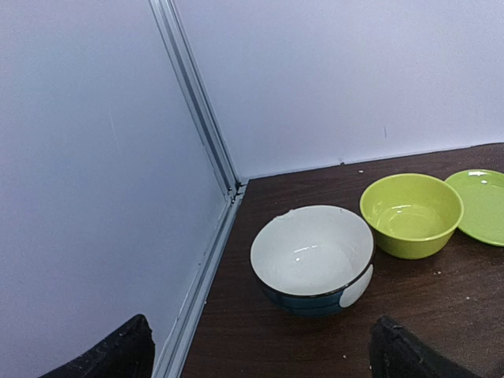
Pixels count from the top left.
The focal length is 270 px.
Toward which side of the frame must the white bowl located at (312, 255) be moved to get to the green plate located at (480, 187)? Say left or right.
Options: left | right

right

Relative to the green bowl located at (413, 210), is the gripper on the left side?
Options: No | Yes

Yes

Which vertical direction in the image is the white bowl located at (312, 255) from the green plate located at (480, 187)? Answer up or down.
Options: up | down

down

